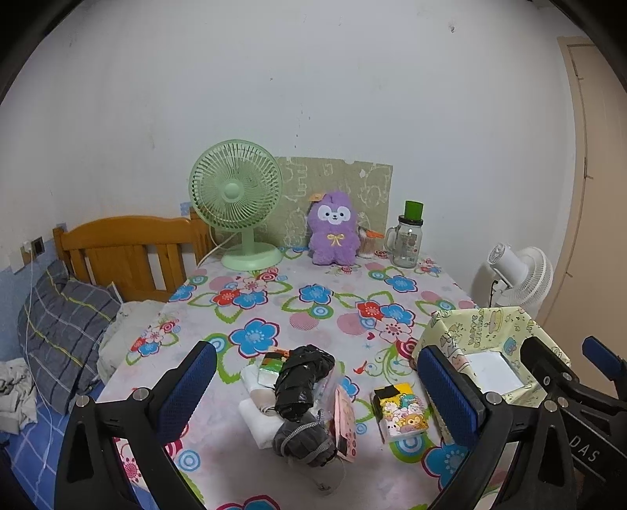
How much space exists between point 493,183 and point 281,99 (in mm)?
805

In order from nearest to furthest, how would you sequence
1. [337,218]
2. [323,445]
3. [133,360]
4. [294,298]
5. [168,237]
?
1. [323,445]
2. [133,360]
3. [294,298]
4. [337,218]
5. [168,237]

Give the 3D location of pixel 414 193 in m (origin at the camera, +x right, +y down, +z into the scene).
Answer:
(0.323, -0.265, 0.720)

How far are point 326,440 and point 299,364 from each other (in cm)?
8.6

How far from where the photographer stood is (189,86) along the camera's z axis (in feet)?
1.71

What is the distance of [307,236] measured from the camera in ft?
2.55

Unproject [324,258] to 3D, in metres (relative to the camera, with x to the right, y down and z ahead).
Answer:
(0.022, -0.043, 0.650)

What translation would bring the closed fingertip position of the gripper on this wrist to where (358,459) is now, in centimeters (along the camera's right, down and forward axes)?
(4.6, 16.7, 7.3)

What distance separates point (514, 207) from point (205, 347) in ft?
3.67

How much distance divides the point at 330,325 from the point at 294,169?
491 millimetres

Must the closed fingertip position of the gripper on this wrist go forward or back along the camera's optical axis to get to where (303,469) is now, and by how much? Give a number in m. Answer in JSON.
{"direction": "forward", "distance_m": 0.062}

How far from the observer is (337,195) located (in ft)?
2.29

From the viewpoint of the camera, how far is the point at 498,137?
1.985 ft

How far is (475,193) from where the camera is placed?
2.334ft

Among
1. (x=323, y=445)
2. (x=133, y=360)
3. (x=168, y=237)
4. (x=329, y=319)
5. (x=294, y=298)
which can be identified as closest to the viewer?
(x=323, y=445)

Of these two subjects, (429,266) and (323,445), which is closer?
(323,445)

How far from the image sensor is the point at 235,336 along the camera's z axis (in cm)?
38.6

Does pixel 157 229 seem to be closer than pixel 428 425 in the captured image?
No

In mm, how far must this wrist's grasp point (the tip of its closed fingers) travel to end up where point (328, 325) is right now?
302

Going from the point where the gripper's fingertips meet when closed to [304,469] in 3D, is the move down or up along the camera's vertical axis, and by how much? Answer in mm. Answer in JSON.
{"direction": "down", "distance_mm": 171}

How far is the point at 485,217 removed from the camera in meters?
0.75

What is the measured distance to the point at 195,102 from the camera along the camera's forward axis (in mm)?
552

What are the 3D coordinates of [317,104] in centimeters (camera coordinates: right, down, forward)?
(0.3, -50.5, 59.1)

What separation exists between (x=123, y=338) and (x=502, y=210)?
52.56 inches

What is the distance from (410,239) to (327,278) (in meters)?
0.26

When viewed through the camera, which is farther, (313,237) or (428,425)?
(313,237)

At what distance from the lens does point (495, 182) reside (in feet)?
2.26
